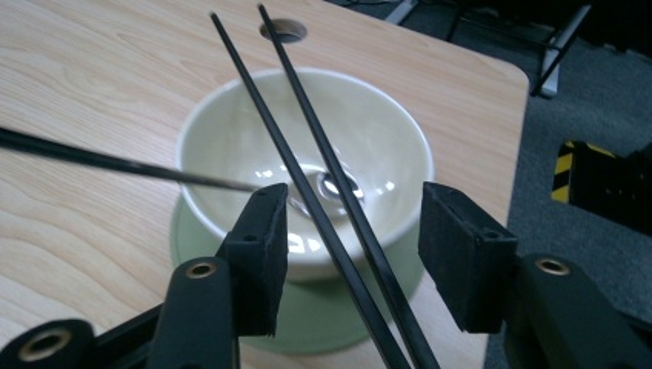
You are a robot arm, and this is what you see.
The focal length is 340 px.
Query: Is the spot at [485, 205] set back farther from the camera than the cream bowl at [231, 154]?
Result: Yes.
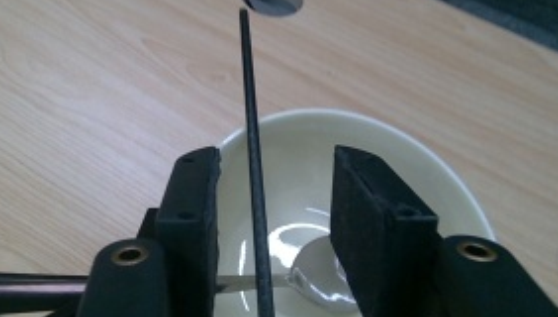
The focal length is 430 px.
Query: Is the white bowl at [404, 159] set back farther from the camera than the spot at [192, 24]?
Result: No.
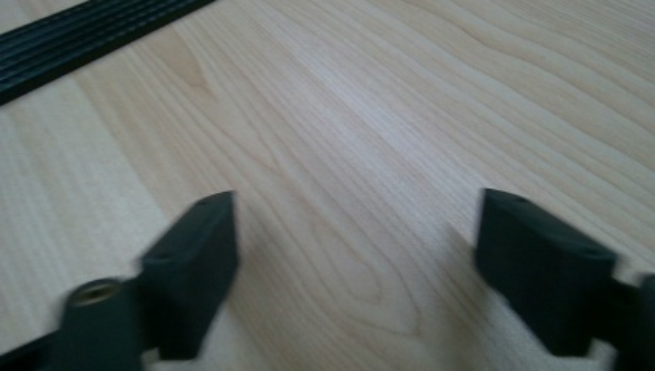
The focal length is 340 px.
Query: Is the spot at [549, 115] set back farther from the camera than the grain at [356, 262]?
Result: Yes.
